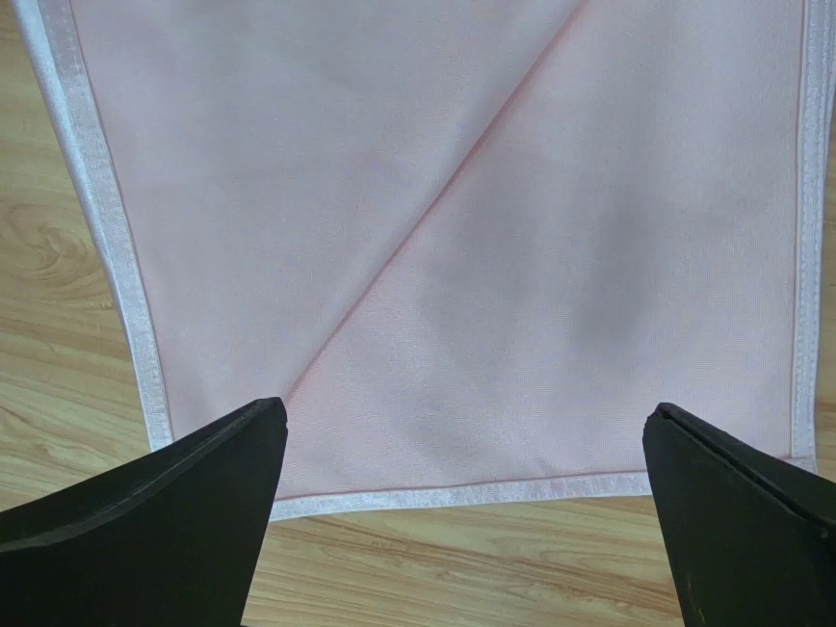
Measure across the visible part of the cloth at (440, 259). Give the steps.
Real span ≈ 25.0 cm
Opposite edges: (104, 259), (819, 259)
Span in pixels = 819 - 104 = 715 px
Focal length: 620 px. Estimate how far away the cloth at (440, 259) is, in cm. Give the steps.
Distance from the camera = focal length * real span / span in pixels = 620 * 25.0 / 715 = 21.7 cm
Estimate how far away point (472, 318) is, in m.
0.22
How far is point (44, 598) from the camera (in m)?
0.07
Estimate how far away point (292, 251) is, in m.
0.22
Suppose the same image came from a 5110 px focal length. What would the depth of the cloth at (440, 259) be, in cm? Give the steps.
Distance from the camera = focal length * real span / span in pixels = 5110 * 25.0 / 715 = 178.7 cm
